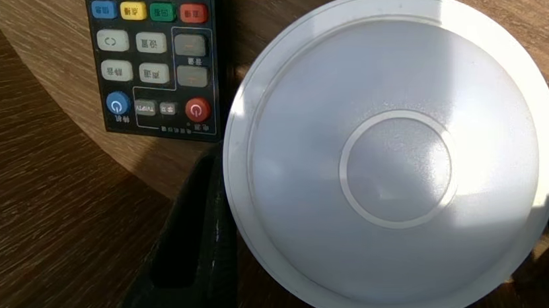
The direct distance between the point at (248, 26) and the black remote control at (152, 18) works out to 0.033 m.
The range from the camera to the black remote control at (152, 18) is 0.141 m.
In the real scene, the point at (262, 153) and the point at (462, 72) are separated by 0.042 m, point to point.
Taking depth into account, the point at (78, 20) and the point at (123, 231) are 0.084 m apart.
Relative to the camera, the point at (78, 20) sits at a depth of 0.170 m.
Along the camera's viewing axis, the point at (543, 303) is 0.153 m out.
